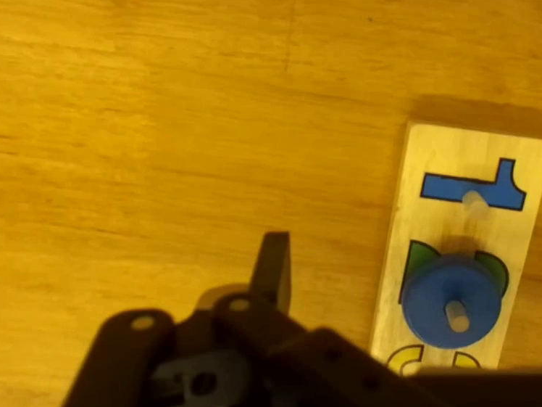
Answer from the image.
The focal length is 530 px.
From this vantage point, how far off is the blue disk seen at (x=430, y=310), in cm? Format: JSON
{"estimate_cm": 20.6}
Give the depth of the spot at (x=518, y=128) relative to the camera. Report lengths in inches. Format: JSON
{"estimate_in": 7.6}
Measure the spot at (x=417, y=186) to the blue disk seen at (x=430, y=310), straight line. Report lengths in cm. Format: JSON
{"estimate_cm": 5.0}
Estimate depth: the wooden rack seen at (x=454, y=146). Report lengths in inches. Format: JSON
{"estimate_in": 7.7}
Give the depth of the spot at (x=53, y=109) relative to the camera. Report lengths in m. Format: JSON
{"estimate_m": 0.218}
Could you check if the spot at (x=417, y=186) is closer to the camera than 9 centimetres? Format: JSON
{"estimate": false}
